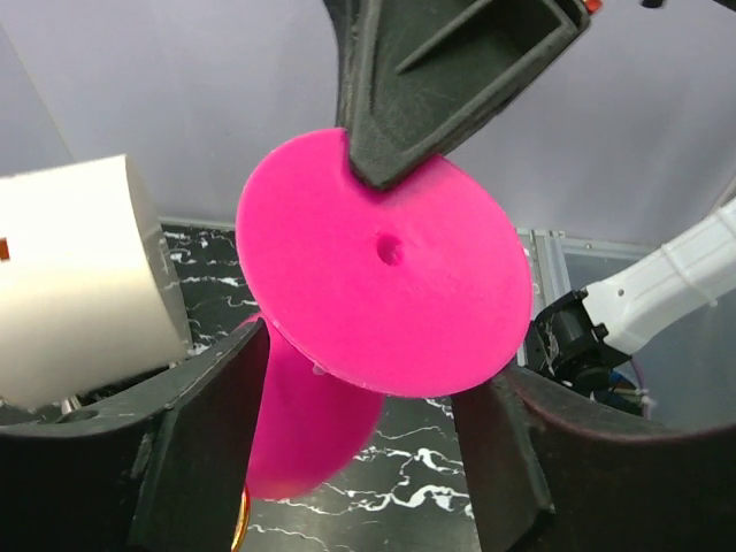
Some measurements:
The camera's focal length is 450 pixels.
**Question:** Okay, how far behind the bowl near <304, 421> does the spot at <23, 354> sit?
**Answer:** Around 22.5 centimetres

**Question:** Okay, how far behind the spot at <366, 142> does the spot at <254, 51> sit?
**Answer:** Around 46.3 centimetres

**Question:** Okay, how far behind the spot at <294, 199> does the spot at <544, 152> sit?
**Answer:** Around 52.5 centimetres

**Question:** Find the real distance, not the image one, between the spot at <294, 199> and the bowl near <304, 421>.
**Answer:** Around 10.2 centimetres

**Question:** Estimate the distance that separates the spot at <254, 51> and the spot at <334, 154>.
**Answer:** Around 54.7 centimetres

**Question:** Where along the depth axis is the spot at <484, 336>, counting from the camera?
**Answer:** Around 10.0 centimetres

